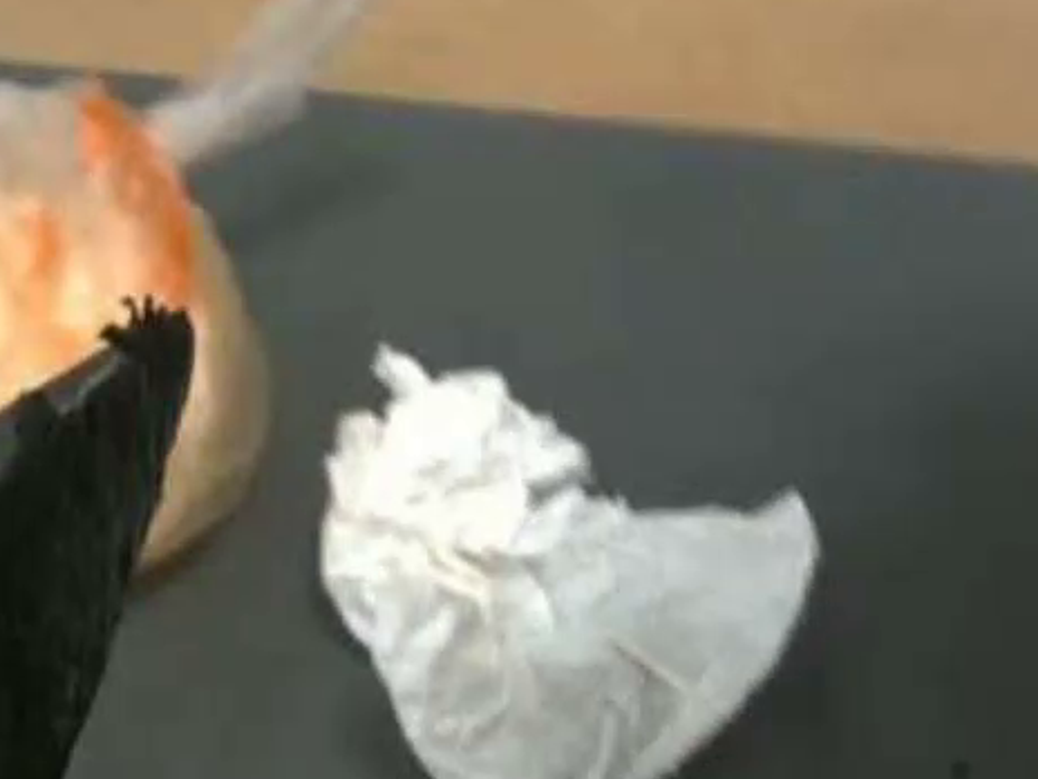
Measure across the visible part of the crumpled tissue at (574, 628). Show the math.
True size ≈ 8.6 cm
Endpoints: (319, 526), (749, 698)
Size in the image = √((749 - 319)² + (698 - 526)²) = 463 px
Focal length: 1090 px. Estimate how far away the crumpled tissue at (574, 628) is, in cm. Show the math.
Depth = focal length · true size / size in the image = 1090 · 8.6 / 463 = 20.2 cm
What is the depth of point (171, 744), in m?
0.203
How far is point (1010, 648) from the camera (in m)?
0.223
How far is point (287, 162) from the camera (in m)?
0.323
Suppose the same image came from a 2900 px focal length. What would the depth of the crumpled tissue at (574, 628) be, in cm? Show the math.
Depth = focal length · true size / size in the image = 2900 · 8.6 / 463 = 53.9 cm
